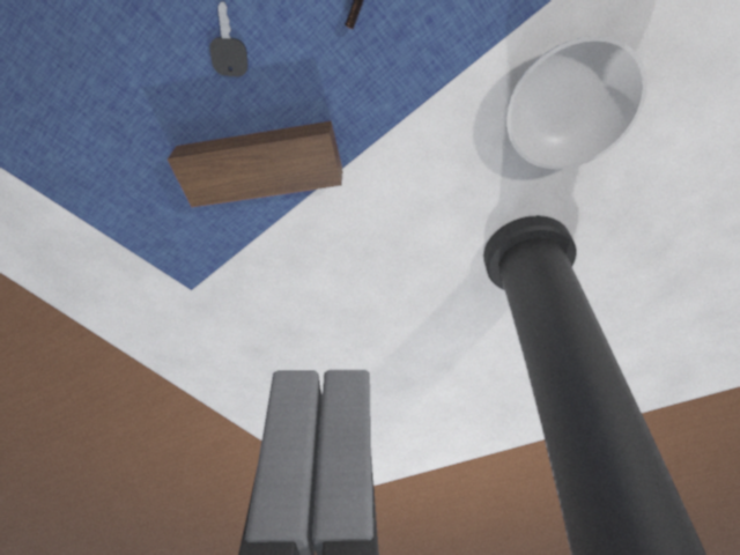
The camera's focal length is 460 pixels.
[INFO] depth of the key at 228,50: 35 centimeters.
[INFO] camera depth of the block at 258,164: 39 centimeters.
[INFO] the surface at 223,5 camera depth: 33 centimeters.
